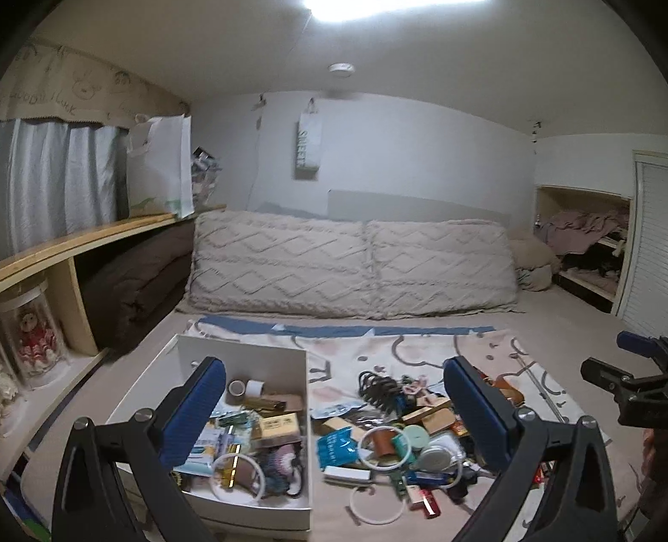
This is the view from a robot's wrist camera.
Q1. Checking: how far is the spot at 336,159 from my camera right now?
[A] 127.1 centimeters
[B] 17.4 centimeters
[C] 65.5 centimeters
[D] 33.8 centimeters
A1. A

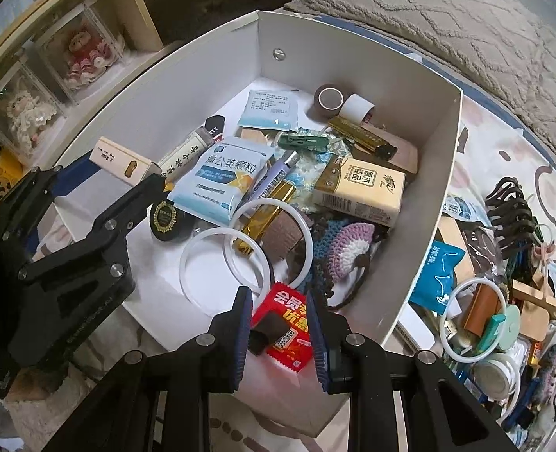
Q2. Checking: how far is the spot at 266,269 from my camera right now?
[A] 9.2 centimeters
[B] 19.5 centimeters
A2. B

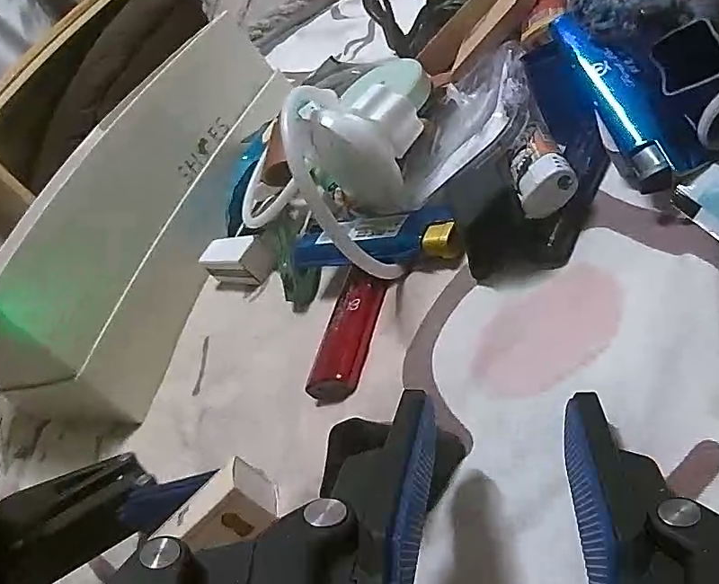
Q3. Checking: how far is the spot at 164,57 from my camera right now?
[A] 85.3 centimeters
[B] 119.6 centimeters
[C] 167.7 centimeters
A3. A

